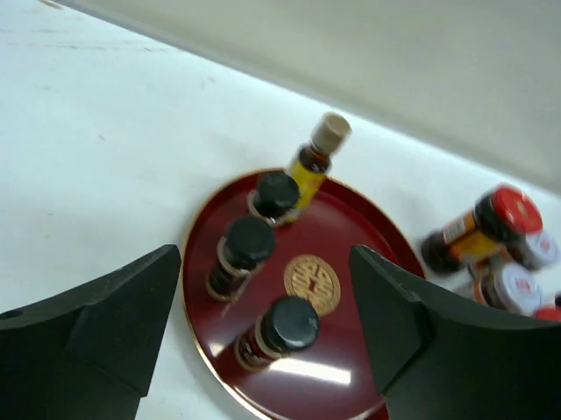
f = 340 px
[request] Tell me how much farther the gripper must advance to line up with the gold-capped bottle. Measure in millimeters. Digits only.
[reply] 168
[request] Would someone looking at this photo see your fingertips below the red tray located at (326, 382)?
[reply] no
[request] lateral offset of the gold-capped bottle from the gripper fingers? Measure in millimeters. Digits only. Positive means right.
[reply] 39
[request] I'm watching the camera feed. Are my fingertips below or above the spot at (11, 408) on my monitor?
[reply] above
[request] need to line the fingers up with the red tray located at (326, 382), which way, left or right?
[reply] right
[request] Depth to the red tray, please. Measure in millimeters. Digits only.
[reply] 334
